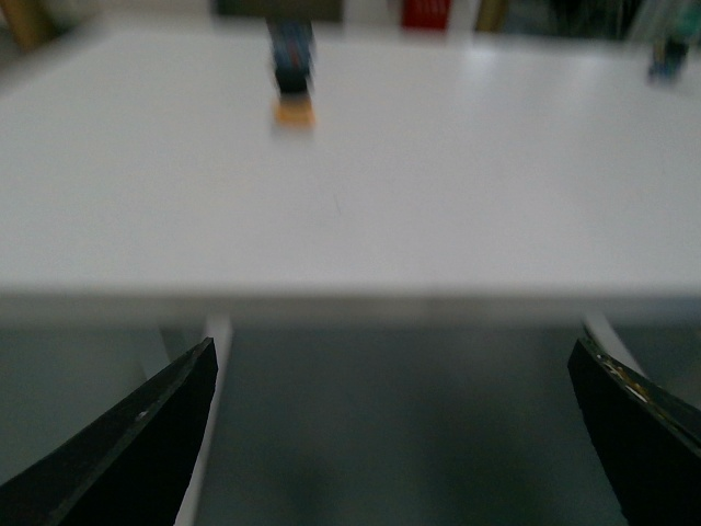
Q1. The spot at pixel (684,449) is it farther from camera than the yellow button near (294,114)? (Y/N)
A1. N

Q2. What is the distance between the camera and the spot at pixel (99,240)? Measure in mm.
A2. 283 millimetres

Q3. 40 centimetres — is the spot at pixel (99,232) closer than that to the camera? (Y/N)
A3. Y

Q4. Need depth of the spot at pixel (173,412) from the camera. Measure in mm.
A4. 79 millimetres

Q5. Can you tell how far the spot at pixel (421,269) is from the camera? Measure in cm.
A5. 27.8 centimetres

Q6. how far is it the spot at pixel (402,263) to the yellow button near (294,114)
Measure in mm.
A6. 248 millimetres

